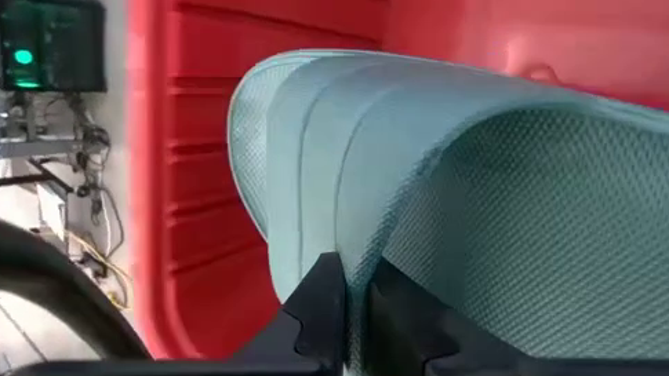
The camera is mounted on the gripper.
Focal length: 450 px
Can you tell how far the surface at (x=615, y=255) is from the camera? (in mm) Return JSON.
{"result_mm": 120}
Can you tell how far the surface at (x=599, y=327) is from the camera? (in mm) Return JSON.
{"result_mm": 123}
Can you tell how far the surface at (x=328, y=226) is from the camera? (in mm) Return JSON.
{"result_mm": 111}
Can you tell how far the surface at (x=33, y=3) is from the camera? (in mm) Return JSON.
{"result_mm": 2029}
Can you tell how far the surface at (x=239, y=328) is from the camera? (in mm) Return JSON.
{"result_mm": 232}
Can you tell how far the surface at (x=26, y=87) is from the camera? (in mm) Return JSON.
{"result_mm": 2097}
